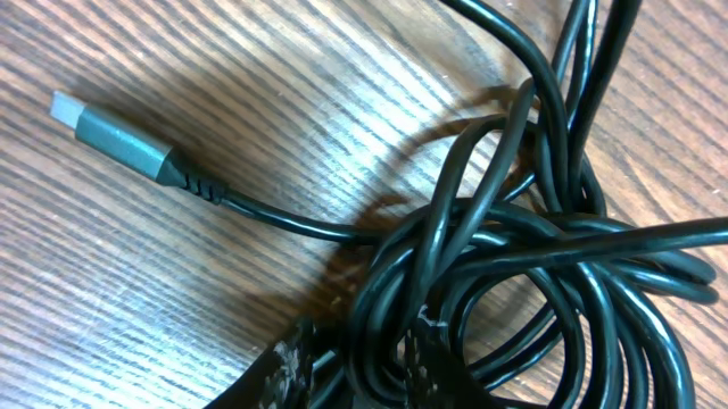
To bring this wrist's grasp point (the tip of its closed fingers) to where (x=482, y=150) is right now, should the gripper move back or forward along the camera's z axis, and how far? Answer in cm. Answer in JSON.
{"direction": "forward", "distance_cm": 2.1}

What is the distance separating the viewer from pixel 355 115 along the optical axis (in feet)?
0.348

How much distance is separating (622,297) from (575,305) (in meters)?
0.012

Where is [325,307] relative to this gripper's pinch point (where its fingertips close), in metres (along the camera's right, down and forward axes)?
(-0.011, -0.003, 0.014)

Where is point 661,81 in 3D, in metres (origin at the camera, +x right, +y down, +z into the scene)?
(0.105, -0.044, 0.129)

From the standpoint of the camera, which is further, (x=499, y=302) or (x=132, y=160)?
(x=499, y=302)

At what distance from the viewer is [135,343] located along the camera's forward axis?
98 mm

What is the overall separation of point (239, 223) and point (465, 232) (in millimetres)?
60

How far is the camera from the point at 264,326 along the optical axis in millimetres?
106

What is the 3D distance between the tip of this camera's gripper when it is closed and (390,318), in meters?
0.009

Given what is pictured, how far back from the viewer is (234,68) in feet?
0.320

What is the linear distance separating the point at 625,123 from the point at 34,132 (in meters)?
0.175

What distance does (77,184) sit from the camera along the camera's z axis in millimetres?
92

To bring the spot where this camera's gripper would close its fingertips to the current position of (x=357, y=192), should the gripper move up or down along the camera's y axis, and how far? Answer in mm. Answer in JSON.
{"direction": "up", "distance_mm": 37}

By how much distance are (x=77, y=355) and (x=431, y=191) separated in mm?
106

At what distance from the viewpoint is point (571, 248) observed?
9.1 centimetres

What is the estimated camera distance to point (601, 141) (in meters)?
0.126

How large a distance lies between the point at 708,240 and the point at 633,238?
13 millimetres

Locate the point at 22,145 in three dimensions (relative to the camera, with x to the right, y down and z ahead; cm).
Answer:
(-8.3, -1.4, 8.9)

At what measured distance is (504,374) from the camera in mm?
115

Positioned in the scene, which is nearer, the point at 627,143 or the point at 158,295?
the point at 158,295

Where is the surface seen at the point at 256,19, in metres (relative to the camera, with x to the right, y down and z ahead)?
(-0.029, -0.049, 0.098)

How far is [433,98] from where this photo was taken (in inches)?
4.36

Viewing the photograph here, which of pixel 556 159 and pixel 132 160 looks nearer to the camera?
pixel 132 160

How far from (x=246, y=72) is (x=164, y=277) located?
5.9 cm
